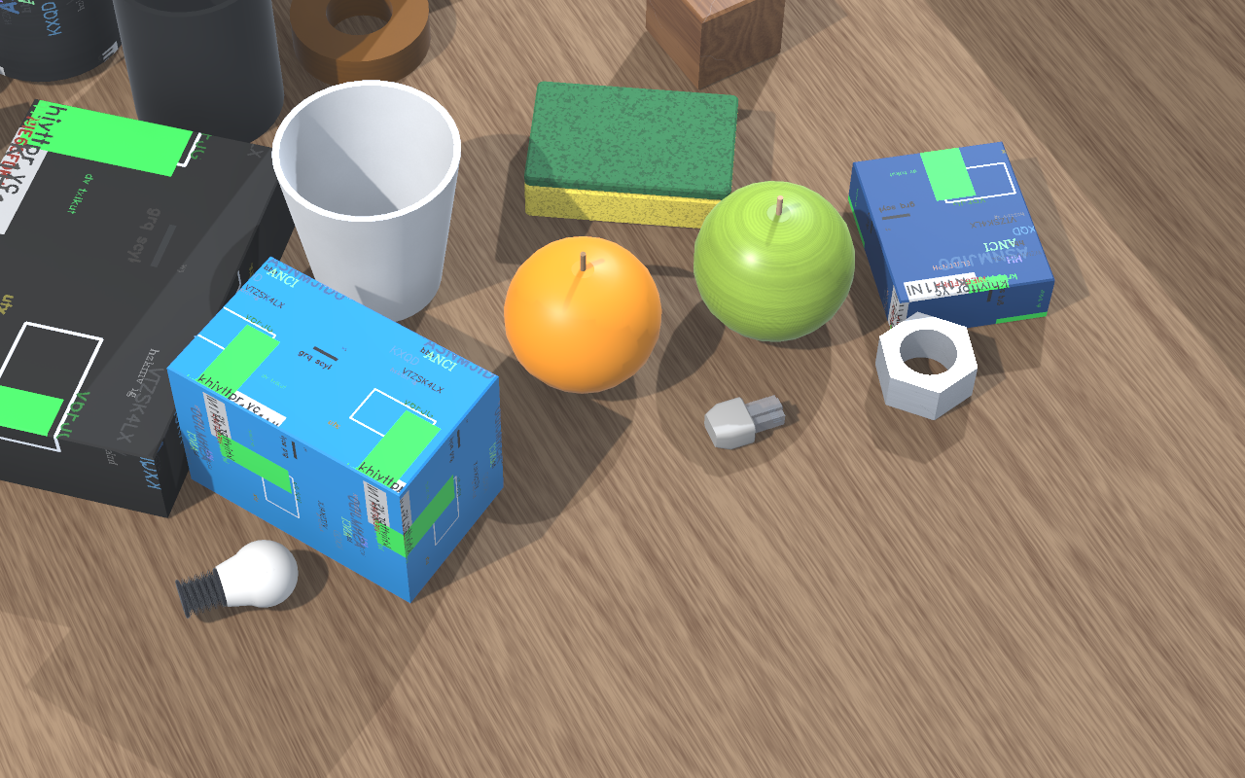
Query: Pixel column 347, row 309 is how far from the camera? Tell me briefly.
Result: 39.9 inches.
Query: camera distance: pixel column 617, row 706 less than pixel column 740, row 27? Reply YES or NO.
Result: YES
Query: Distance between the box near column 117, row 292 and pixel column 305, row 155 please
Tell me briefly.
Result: Roughly 4.0 inches.
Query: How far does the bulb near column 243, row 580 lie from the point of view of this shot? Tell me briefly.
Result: It's about 39.5 inches away.
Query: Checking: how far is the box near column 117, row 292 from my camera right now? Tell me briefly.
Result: 41.8 inches.
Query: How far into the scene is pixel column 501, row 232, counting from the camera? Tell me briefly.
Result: Roughly 45.0 inches from the viewpoint.
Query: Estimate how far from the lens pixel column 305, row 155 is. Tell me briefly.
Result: Looks like 42.8 inches.
